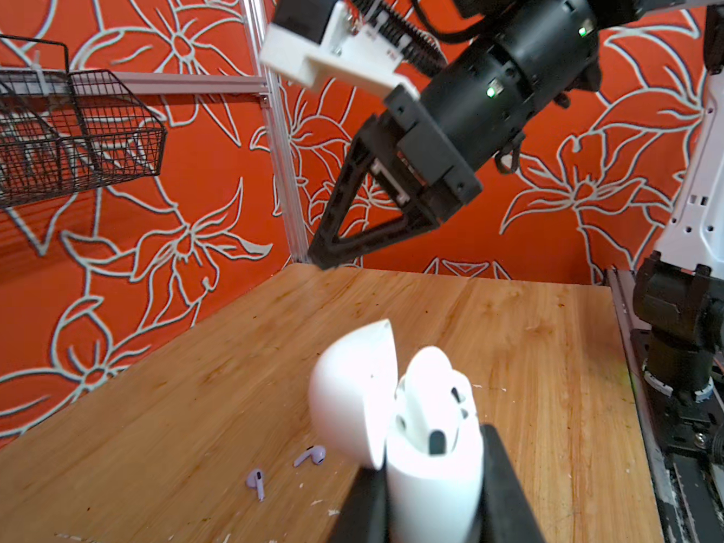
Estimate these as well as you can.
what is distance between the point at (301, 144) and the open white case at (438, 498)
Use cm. About 89.8 cm.
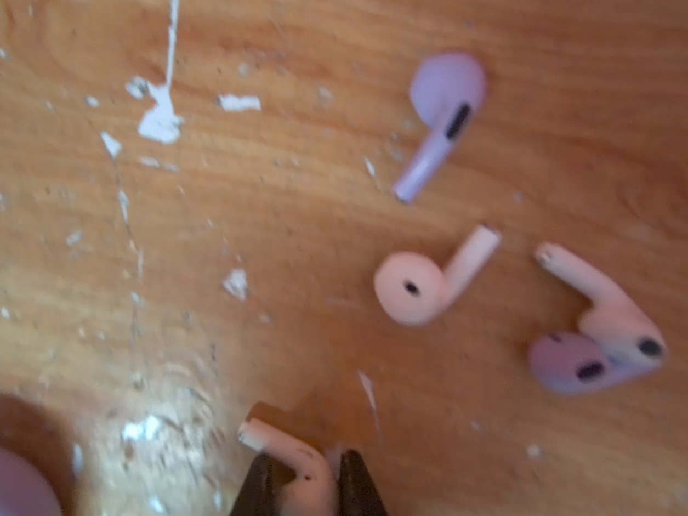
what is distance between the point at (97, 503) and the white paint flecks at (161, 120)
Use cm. About 9.8 cm.
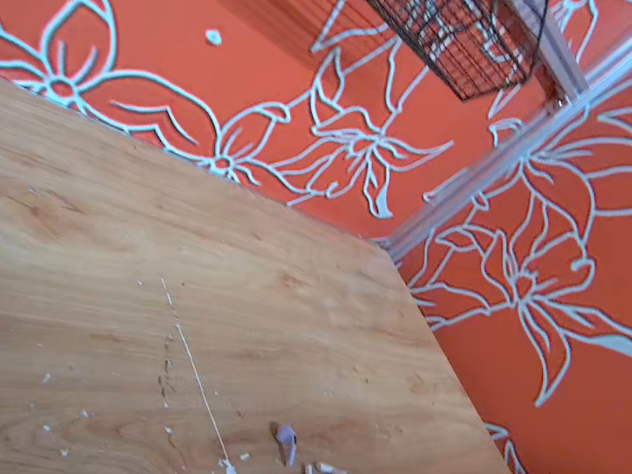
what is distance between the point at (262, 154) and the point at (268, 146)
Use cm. About 1.4 cm.
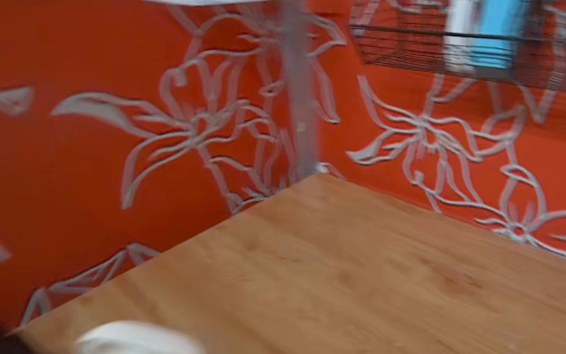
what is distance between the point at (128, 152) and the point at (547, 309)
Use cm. About 67.2 cm.
